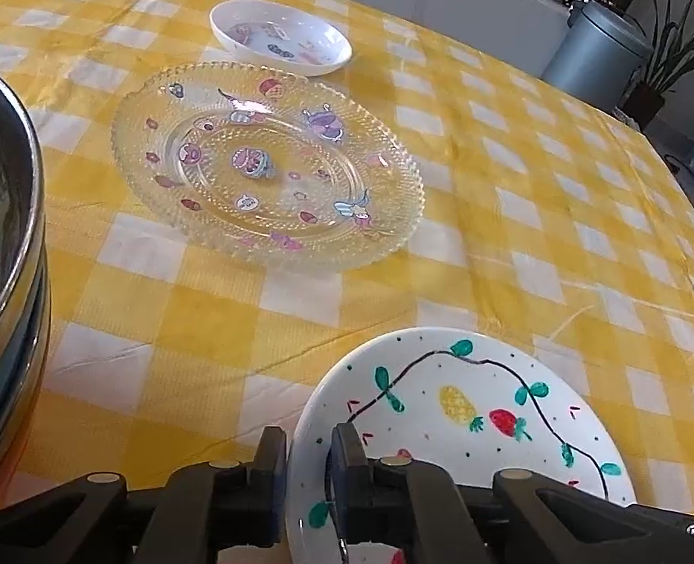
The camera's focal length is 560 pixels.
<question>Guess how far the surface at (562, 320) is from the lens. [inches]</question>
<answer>10.8in</answer>
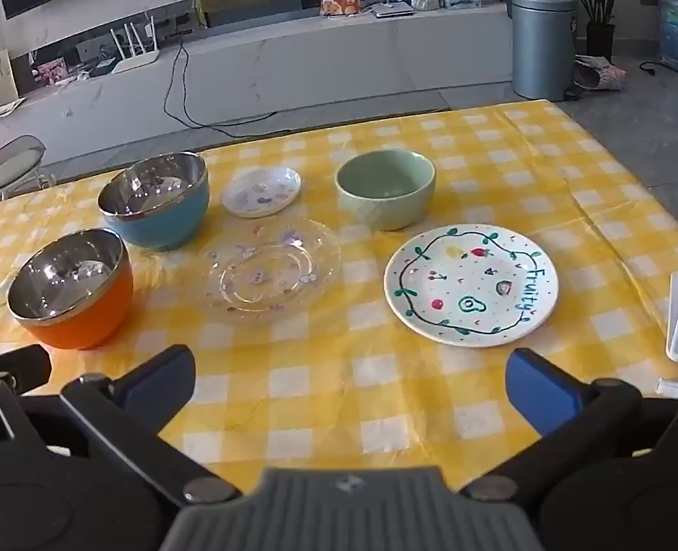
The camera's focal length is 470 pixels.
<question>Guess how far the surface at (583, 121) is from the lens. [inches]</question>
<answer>57.5in</answer>
